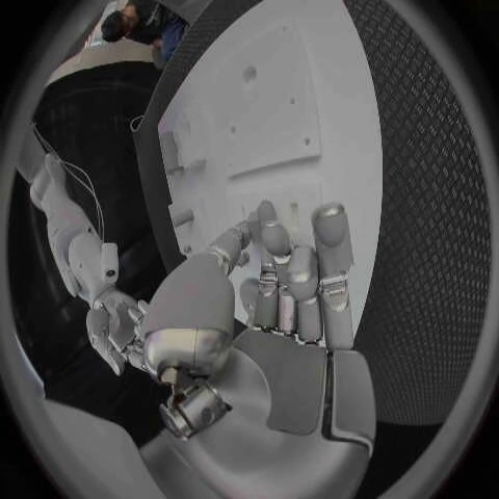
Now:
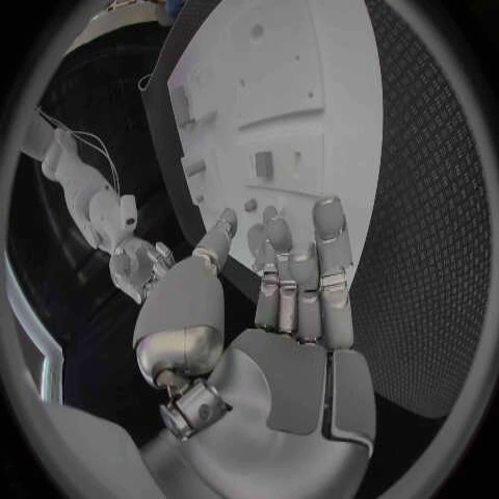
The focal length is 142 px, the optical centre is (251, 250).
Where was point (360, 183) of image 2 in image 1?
[360, 229]
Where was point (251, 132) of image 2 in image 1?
[242, 182]
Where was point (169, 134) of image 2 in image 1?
[158, 179]
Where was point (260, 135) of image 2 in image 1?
[252, 186]
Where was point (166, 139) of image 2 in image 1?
[155, 184]
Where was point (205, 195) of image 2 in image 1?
[193, 247]
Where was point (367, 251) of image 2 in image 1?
[369, 295]
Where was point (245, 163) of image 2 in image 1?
[236, 215]
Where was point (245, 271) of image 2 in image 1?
[237, 325]
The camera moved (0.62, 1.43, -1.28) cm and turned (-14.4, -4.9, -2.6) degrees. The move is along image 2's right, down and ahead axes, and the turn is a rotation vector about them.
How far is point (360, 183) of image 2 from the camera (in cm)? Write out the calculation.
Match in image 1: (360, 229)
Lens distortion: too large to triangulate
Depth ≈ 9.8 cm
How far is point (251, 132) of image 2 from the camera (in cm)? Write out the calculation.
Match in image 1: (242, 182)
Lens distortion: too large to triangulate
Depth ≈ 15.2 cm
